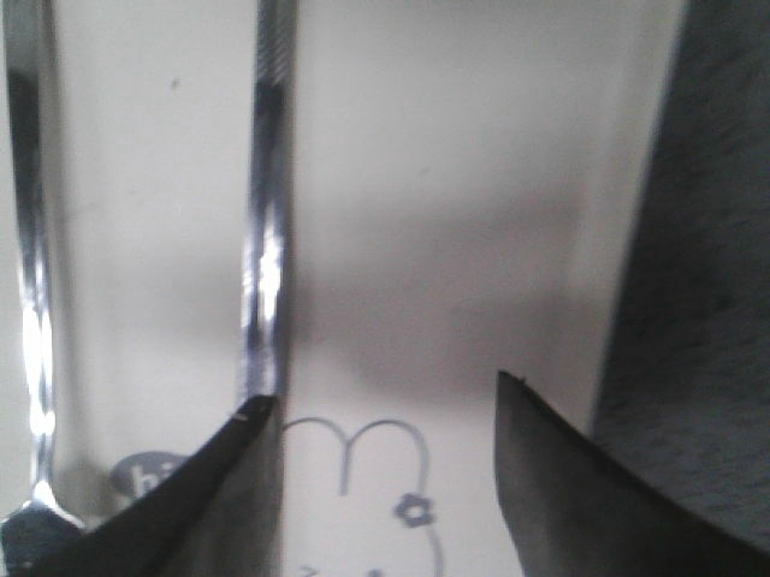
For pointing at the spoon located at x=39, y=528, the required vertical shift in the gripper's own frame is down.
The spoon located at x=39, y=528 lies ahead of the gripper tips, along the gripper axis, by 2 cm.
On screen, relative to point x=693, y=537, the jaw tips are higher.
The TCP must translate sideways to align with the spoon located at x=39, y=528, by 9 cm to the left.
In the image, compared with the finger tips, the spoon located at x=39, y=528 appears lower.
